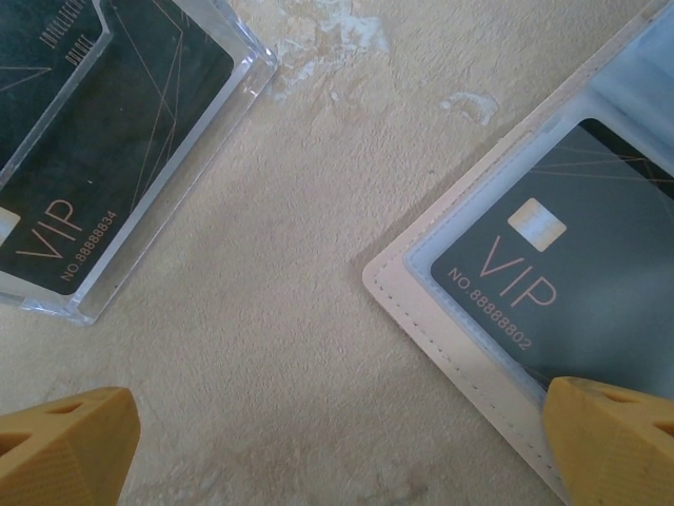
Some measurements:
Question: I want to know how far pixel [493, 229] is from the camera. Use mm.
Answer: Roughly 106 mm from the viewpoint.

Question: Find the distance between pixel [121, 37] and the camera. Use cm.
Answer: Somewhere near 10.2 cm.

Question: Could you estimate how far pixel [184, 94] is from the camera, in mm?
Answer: The depth is 118 mm.

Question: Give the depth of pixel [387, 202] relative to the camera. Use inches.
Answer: It's roughly 4.6 in from the lens.

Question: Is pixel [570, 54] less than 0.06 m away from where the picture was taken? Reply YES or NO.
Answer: NO

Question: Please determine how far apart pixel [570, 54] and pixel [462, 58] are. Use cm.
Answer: They're about 2.9 cm apart.

